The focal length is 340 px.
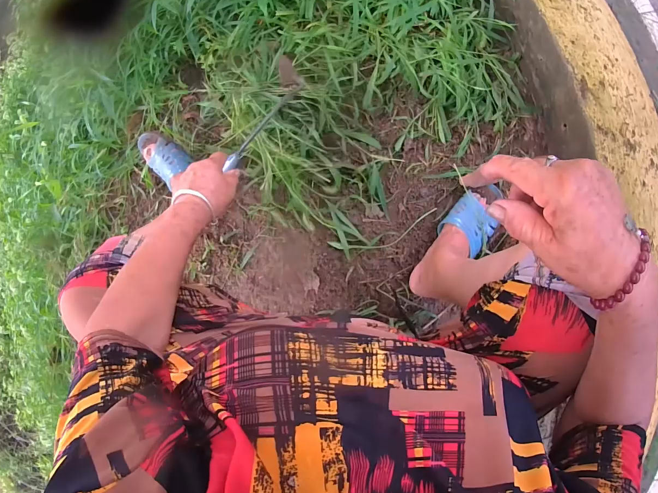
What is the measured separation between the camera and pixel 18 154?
1028 millimetres

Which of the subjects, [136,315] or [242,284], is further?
[242,284]

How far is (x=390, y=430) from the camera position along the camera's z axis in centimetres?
20.1

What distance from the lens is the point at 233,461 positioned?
0.505 feet

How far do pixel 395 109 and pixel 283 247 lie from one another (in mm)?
376

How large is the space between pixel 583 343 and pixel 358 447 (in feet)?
0.706

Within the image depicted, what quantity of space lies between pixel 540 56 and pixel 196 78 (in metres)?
0.803

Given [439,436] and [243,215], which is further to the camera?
[243,215]

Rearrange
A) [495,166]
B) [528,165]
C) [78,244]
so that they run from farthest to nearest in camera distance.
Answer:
[78,244], [495,166], [528,165]

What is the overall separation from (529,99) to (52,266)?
1.477 meters

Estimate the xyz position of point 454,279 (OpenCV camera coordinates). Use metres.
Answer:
(0.197, 0.052, 0.500)

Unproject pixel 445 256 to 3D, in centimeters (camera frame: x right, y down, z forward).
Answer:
(19.4, 1.8, 53.3)

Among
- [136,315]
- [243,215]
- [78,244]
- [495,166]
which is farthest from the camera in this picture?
[78,244]

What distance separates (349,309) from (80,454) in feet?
1.846

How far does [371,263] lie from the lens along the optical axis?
2.197 ft

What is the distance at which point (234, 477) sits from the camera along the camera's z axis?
0.146 metres

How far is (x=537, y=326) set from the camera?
0.262 metres

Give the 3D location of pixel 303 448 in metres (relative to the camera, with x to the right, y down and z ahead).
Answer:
(-0.012, 0.126, 0.181)

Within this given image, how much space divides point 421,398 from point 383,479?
0.067 m

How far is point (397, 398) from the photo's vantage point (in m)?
0.221

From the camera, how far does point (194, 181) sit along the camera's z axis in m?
0.410

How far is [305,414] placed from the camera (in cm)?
19.7
